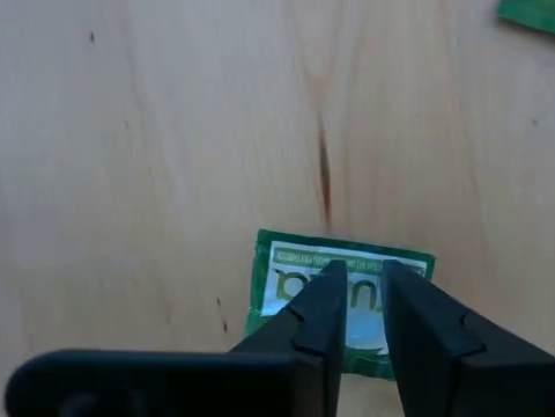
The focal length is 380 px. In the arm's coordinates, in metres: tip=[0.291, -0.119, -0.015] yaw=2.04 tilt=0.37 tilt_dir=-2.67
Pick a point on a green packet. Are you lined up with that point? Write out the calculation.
Green packet: at (291, 255)
Spot straight below the gripper: (351, 277)
Offset right in the image ≈ -0.017 m
Offset up in the image ≈ 0.007 m
Image right, in the arm's axes = (cos(yaw), sin(yaw)) = (cos(2.04), sin(2.04)) = (-0.452, 0.892)
Image up, in the arm's axes = (-sin(yaw), cos(yaw)) = (-0.892, -0.452)
Move = offset right × image right + offset up × image up = -0.017 × (-0.452, 0.892) + 0.007 × (-0.892, -0.452) = (0.001, -0.018) m
New position = tip + move = (0.291, -0.119) + (0.001, -0.018) = (0.292, -0.137) m
Length of the move = √(0.001² + (-0.018)²) = 0.018 m
Lined up (within 0.02 m)? 0.018 < 0.02, so yes
